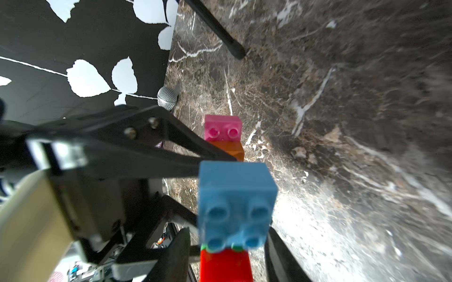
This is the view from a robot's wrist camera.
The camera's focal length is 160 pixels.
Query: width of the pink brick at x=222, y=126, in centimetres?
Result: 2.0 centimetres
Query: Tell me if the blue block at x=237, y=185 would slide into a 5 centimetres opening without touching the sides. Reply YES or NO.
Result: YES
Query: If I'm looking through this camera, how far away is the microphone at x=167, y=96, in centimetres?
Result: 40.3 centimetres
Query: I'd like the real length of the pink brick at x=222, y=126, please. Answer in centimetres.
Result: 3.2 centimetres
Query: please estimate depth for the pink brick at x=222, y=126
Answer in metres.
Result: 0.134 metres
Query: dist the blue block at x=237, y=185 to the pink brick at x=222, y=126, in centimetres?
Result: 7.7 centimetres
